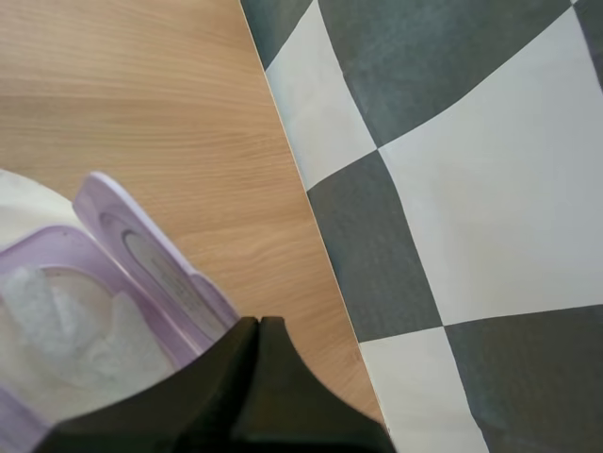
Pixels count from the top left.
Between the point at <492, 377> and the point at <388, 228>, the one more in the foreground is the point at <492, 377>.
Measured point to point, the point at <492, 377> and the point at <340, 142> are 8.8 inches apart.
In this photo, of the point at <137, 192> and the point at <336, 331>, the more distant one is the point at <336, 331>.
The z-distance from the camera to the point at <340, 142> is 13.1 inches.
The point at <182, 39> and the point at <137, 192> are 6.4 inches apart.
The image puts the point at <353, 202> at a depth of 13.0 inches.
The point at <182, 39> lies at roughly 12.9 inches from the camera.
